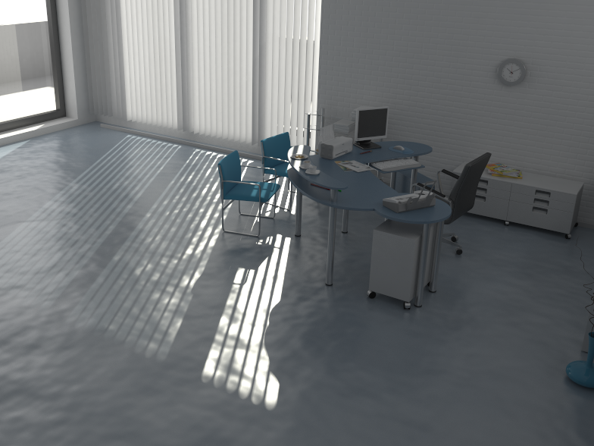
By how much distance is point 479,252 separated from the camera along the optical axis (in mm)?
6464

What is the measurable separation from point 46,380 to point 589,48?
18.7 feet

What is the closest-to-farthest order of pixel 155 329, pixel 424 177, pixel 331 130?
1. pixel 155 329
2. pixel 331 130
3. pixel 424 177

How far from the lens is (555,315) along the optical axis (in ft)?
17.7

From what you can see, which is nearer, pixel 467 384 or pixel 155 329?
pixel 467 384

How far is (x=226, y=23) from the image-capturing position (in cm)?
879

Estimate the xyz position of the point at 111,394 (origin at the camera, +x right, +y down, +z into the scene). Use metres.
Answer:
(-1.17, 1.09, 4.24)

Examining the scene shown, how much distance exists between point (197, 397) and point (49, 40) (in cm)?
758

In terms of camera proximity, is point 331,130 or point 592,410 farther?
point 331,130

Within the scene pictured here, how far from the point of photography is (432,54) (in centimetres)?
739

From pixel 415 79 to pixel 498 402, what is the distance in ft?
13.9

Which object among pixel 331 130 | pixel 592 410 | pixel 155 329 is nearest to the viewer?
pixel 592 410

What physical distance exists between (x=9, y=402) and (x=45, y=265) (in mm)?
1957

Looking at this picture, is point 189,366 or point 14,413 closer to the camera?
point 14,413

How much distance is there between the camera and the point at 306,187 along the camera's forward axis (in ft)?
18.8

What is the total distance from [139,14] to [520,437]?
7.70 meters

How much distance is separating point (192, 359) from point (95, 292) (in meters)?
1.29

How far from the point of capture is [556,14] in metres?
6.64

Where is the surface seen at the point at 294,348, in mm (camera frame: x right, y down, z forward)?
(-21, 891, 4813)

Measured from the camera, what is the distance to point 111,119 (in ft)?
34.5

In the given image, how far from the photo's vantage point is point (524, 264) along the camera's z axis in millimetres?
6252

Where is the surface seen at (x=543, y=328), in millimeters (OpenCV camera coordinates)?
(1863, 798, 5205)

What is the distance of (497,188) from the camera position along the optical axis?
276 inches
